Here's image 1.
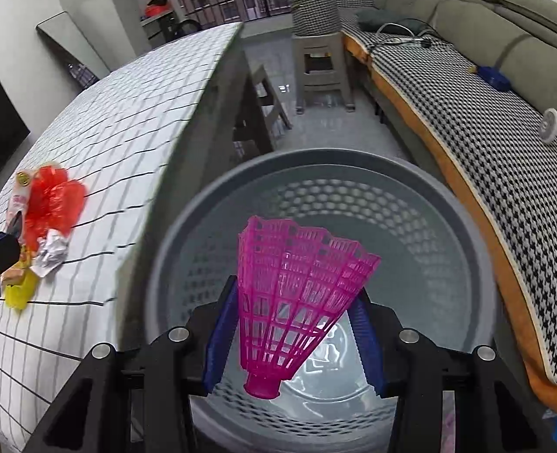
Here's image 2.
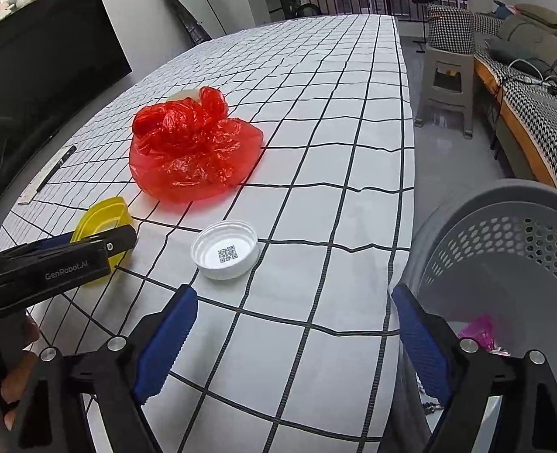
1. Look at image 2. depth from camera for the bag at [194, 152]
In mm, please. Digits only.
188
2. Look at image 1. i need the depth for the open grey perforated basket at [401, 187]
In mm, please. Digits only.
225
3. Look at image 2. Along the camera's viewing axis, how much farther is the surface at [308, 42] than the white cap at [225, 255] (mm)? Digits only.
315
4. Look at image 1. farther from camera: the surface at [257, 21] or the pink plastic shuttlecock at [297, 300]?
surface at [257, 21]
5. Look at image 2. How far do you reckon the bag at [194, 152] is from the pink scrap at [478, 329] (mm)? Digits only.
425
